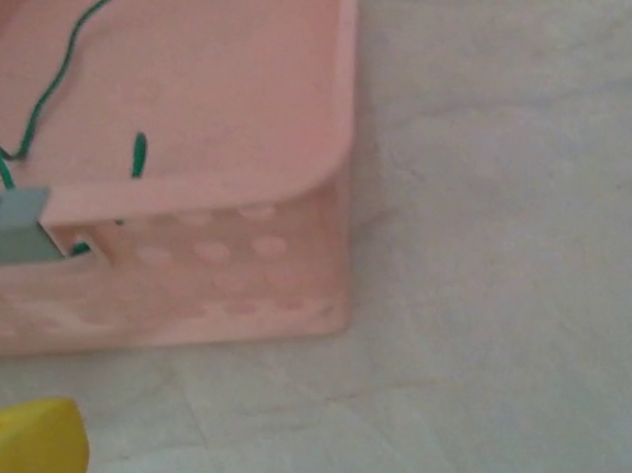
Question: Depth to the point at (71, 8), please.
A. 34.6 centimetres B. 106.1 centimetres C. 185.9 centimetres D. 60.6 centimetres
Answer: A

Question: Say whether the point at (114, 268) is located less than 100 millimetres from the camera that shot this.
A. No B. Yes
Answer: A

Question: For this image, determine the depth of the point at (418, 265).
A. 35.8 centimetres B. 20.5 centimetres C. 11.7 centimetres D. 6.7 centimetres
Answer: B

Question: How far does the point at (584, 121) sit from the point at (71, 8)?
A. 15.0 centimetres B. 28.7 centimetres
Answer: B

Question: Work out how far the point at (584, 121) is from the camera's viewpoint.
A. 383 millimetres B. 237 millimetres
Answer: B

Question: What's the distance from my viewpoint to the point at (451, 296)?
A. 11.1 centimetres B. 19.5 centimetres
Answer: B

